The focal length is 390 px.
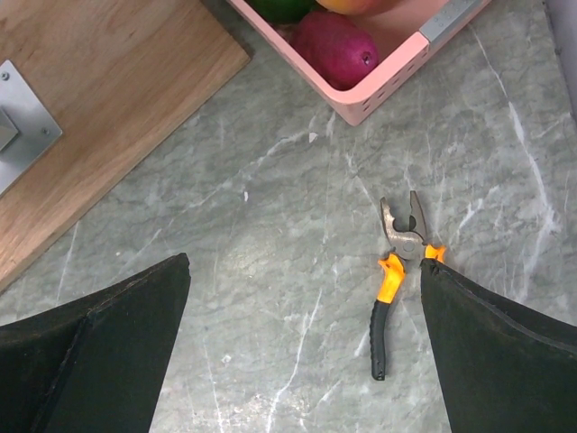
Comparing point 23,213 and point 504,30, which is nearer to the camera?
point 504,30

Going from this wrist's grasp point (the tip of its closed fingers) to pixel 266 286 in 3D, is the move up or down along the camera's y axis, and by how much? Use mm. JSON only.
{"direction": "down", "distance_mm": 39}

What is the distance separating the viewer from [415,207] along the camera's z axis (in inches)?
11.33

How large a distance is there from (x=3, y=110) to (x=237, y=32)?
0.755 ft

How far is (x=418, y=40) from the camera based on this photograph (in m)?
0.23

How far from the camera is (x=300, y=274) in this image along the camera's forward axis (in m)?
0.32

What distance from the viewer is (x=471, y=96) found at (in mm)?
294

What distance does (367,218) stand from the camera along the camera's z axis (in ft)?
1.01

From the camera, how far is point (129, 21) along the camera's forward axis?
1.183 ft

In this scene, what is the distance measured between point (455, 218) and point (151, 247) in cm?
25.7

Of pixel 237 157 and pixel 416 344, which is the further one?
pixel 237 157

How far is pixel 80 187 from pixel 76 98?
8.2cm

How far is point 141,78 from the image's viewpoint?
353 millimetres

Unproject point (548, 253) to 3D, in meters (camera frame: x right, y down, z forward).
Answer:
(0.191, 0.027, 0.272)

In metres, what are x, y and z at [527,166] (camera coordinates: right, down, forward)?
(0.180, -0.038, 0.280)

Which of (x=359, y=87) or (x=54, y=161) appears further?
(x=54, y=161)

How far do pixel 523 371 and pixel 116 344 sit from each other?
9.2 centimetres

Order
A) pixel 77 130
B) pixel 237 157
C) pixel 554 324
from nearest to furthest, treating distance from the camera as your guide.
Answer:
pixel 554 324, pixel 237 157, pixel 77 130

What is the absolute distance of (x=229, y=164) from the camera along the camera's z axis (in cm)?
34.0

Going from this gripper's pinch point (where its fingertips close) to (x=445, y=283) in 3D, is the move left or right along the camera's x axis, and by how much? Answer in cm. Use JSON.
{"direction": "right", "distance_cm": 4.2}

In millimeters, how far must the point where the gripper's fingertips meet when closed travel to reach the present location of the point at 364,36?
154

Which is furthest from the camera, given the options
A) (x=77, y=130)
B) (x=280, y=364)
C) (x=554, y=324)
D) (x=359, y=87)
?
(x=77, y=130)

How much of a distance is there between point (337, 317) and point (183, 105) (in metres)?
0.22

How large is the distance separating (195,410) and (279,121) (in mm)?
251

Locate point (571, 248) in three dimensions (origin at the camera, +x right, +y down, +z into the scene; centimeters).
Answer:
(20.6, 2.3, 26.8)

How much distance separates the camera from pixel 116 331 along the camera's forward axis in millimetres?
100

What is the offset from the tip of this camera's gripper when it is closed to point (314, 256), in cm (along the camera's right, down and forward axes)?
(1.6, 1.4, 16.6)
